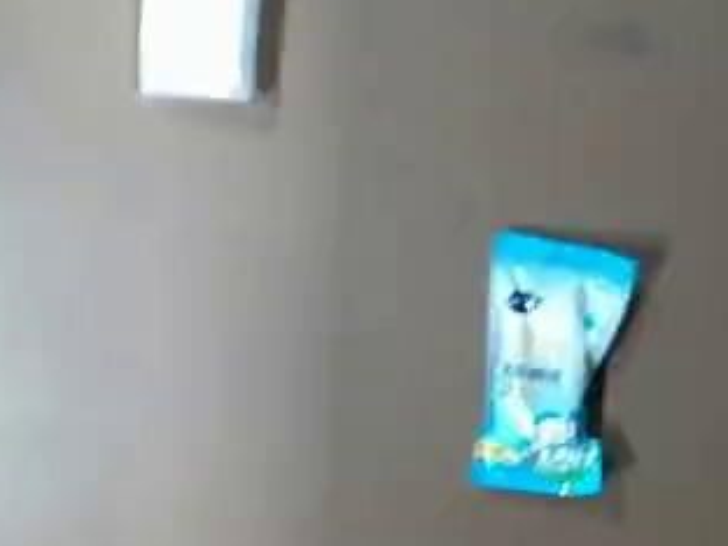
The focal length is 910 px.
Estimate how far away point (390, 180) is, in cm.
60.3
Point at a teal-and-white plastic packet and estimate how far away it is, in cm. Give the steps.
Position in the image: (561, 292)
Opposite edges: (526, 491), (568, 243)
Size in the image = √((568 − 526)² + (491 − 243)²) = 252 px
Real size ≈ 17.0 cm
Depth = focal length × real size / size in the image = 910 × 17.0 / 252 = 61.4 cm
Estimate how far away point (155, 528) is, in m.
0.670
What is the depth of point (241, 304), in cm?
63.0
